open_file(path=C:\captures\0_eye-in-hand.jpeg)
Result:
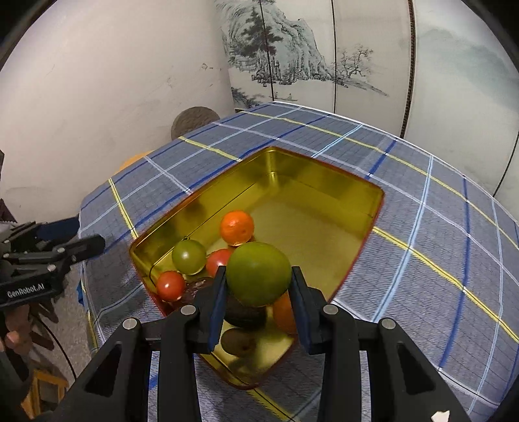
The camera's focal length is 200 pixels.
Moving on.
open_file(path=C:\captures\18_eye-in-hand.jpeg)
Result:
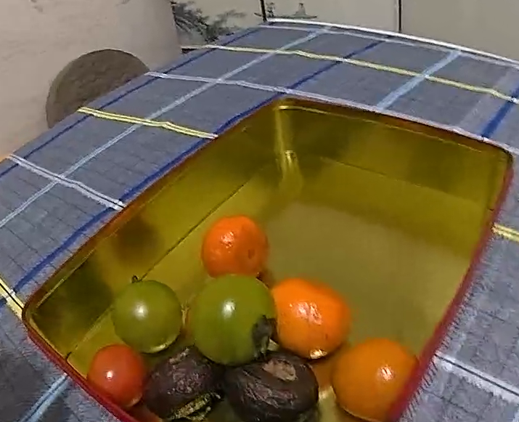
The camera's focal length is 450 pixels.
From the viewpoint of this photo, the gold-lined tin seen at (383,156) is 300 mm away.
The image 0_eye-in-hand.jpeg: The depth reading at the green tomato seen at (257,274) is 97 mm.
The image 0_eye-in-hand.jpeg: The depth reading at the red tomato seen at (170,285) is 166 mm.
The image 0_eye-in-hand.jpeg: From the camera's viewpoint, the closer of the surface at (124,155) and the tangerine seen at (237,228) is the tangerine seen at (237,228).
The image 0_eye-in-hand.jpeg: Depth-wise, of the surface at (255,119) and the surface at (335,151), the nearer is the surface at (335,151).
